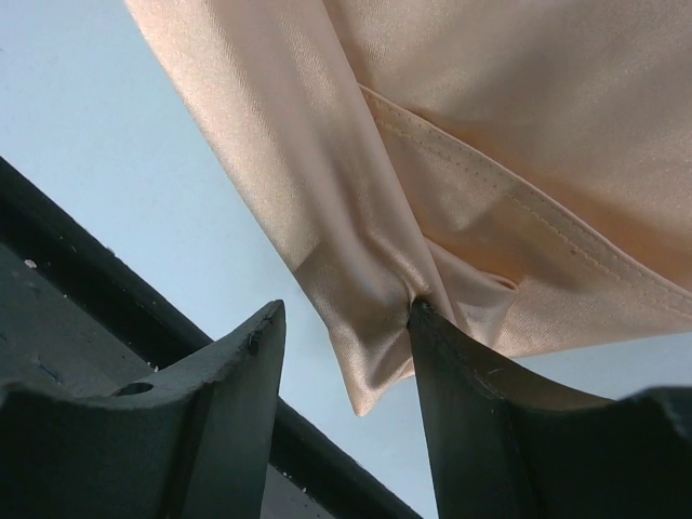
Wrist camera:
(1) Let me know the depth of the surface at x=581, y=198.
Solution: 131 mm
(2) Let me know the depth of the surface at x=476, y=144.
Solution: 132 mm
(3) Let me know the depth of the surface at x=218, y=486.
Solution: 77 mm
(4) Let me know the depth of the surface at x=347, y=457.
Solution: 216 mm
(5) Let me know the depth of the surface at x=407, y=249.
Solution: 142 mm
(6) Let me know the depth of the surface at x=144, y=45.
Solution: 144 mm
